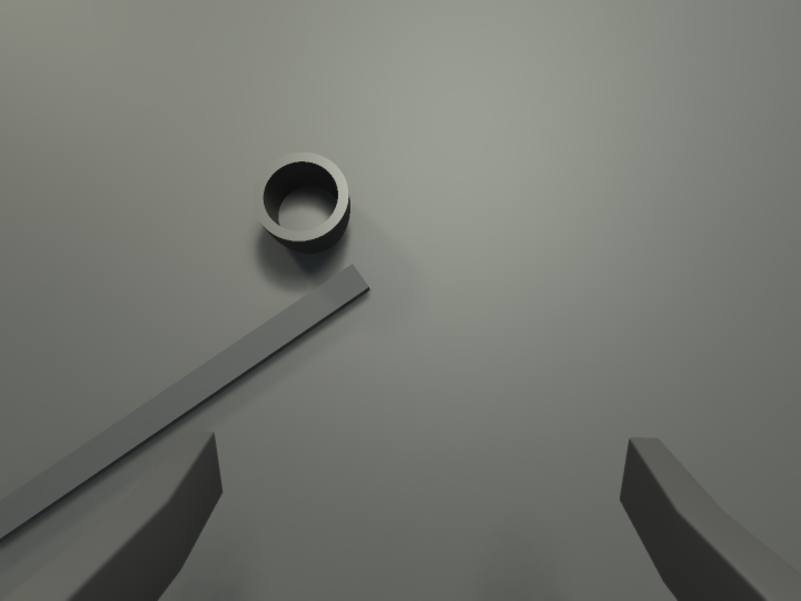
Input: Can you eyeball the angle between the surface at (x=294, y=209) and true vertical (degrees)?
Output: 90
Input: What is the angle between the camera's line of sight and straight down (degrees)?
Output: 13
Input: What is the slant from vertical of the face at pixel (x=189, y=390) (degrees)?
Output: 90
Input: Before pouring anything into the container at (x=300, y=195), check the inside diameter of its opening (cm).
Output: 2.8
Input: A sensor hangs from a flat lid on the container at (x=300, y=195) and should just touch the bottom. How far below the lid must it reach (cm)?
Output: 1.8
